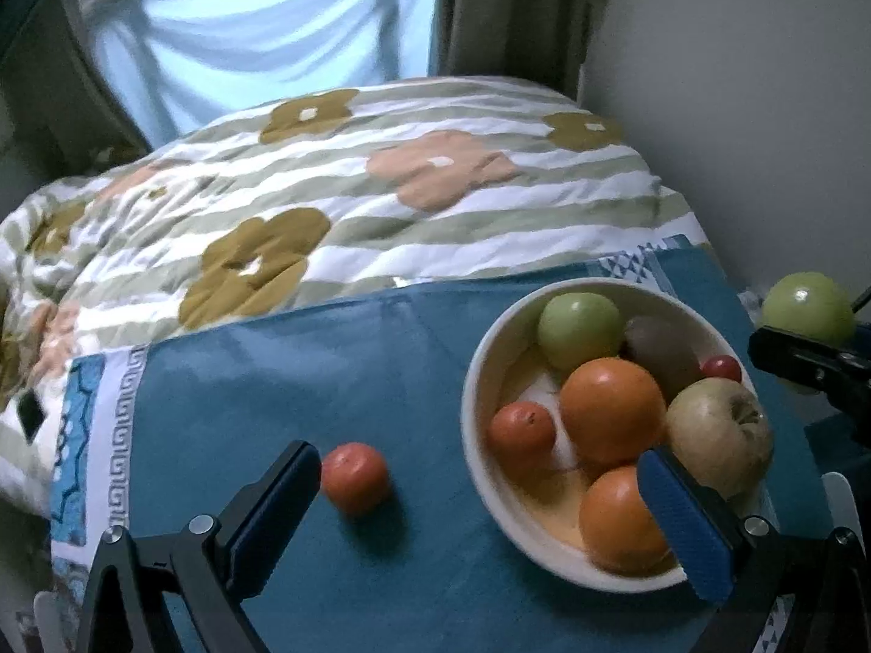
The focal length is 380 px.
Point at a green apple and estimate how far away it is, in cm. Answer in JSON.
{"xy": [579, 326], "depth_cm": 20.7}
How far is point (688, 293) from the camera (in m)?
0.29
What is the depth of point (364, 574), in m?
0.17
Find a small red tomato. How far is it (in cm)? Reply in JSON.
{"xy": [353, 471], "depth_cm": 17.3}
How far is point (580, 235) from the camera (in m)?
0.59
